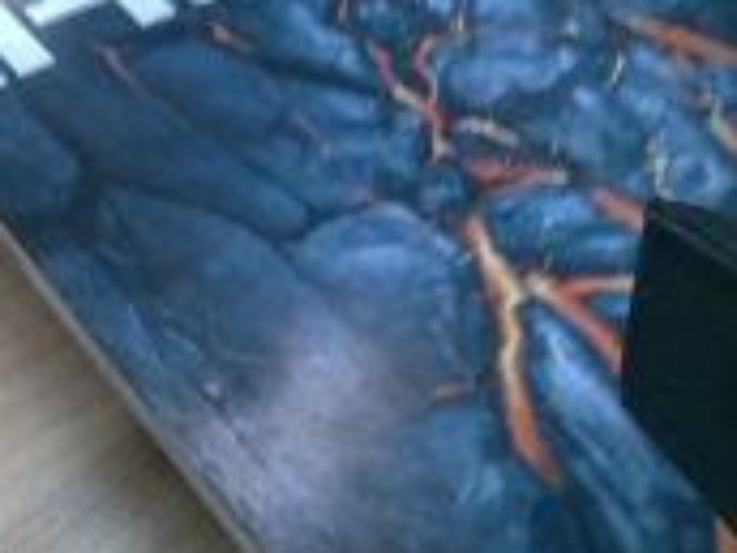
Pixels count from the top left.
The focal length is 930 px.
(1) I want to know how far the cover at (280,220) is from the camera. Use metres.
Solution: Around 0.132 metres.
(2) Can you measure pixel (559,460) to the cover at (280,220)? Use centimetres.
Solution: Just about 4.7 centimetres.
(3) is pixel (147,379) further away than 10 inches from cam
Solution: no
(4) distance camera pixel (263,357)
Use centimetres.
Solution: 11.8 centimetres from the camera.
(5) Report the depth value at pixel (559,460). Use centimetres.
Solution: Around 12.0 centimetres.
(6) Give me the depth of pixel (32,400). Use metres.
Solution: That's 0.133 metres.
